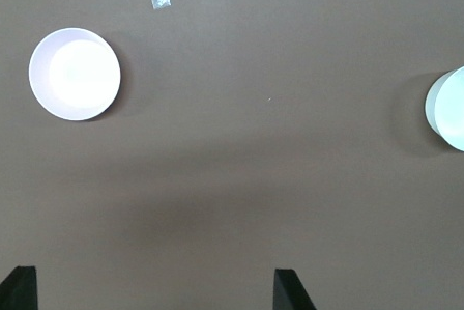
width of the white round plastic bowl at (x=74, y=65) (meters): 0.123
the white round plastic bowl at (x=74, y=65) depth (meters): 0.555
